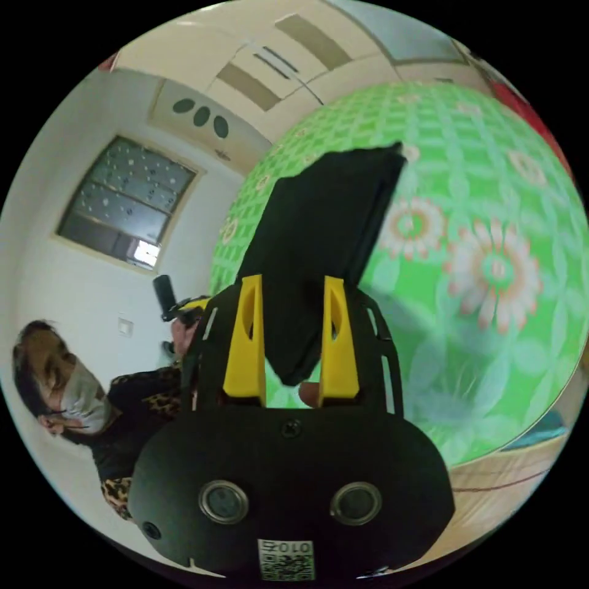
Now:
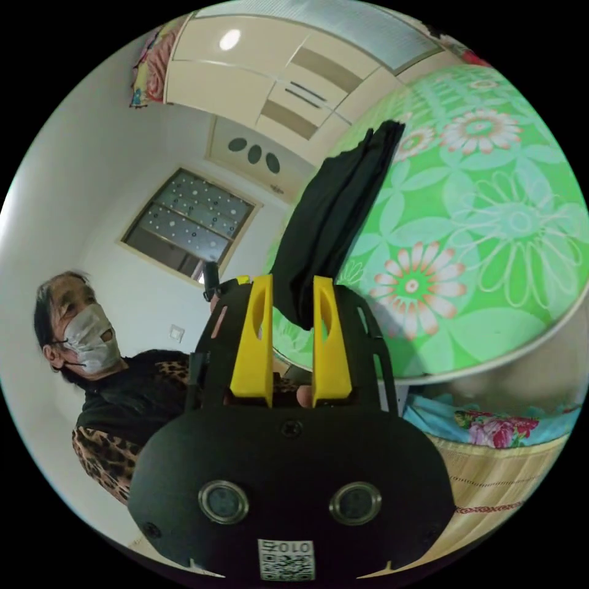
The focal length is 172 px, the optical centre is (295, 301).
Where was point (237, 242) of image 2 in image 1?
[177, 216]
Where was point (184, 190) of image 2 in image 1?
[119, 161]
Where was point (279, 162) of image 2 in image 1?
[228, 126]
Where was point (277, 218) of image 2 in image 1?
[221, 186]
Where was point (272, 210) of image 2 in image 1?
[217, 179]
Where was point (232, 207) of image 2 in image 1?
[171, 175]
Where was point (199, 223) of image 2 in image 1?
[135, 198]
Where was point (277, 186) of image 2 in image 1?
[222, 152]
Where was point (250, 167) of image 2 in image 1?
[194, 130]
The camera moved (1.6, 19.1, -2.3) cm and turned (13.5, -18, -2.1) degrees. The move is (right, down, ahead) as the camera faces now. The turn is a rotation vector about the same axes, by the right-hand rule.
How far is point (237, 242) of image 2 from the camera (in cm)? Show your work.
Same point in image 1: (177, 216)
Lens distortion: too large to triangulate
Estimated depth ≈ 204.5 cm
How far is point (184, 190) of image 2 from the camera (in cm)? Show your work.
Same point in image 1: (119, 161)
Lens distortion: too large to triangulate
Estimated depth ≈ 175.8 cm
